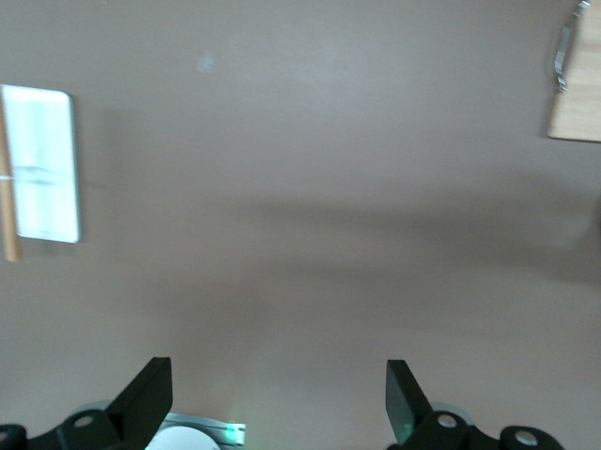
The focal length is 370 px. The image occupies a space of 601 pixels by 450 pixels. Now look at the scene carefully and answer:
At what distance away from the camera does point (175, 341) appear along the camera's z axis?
662 millimetres

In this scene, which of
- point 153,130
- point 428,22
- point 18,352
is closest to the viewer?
point 428,22

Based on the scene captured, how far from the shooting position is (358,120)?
0.545 meters

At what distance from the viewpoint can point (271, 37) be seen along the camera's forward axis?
0.522m

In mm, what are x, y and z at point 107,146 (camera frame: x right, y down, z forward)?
(-312, -131, 576)

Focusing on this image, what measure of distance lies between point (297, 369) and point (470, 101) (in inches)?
20.86

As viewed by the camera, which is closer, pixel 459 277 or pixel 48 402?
pixel 459 277

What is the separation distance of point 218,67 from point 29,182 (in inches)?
14.45

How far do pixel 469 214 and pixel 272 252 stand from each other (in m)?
0.321

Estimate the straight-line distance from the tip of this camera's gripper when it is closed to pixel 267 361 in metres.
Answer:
0.532

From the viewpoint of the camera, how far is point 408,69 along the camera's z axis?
1.717ft

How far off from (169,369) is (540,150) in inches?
23.41

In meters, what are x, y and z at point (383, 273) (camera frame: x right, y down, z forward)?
(0.133, 0.074, 0.606)

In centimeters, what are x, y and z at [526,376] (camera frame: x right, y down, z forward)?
(39.7, 26.3, 64.2)

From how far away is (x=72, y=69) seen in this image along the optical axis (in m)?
0.549

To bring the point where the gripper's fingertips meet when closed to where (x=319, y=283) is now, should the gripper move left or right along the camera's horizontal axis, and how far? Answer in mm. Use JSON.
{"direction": "right", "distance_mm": 38}

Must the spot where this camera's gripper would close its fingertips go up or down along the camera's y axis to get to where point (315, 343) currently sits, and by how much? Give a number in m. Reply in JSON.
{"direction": "down", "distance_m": 0.142}

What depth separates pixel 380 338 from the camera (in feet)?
2.092

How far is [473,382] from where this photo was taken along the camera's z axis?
65.1 centimetres

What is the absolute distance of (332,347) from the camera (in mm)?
647

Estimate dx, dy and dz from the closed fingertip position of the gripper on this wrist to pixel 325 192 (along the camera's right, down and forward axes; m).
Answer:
(0.045, -0.120, 0.412)

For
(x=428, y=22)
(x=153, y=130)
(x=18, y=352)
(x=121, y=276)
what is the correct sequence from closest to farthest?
(x=428, y=22) → (x=153, y=130) → (x=121, y=276) → (x=18, y=352)

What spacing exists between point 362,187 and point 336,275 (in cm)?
15.2

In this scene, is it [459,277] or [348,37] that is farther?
[459,277]

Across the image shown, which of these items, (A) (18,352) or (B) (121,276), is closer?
(B) (121,276)

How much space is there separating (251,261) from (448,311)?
1.135 feet

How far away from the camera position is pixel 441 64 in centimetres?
51.9
